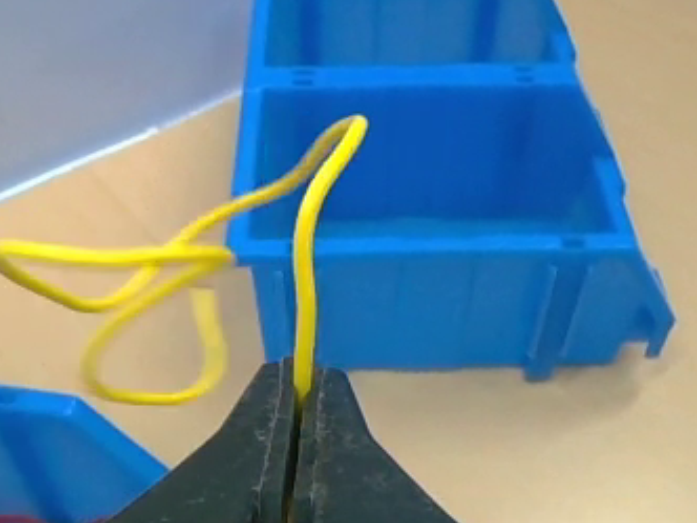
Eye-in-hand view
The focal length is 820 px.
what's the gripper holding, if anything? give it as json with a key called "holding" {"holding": "yellow cord"}
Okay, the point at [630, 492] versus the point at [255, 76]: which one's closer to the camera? The point at [630, 492]
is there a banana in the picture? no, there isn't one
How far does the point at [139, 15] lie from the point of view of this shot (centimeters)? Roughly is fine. Around 59 centimeters
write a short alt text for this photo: a dark two-jawed gripper and a looping yellow cord in front of blue plastic bins on a tan surface.
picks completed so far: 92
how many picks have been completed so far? 92 picks
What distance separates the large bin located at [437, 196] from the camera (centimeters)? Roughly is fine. Around 56 centimeters
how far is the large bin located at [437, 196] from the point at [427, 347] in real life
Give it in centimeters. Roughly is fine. Around 13 centimeters
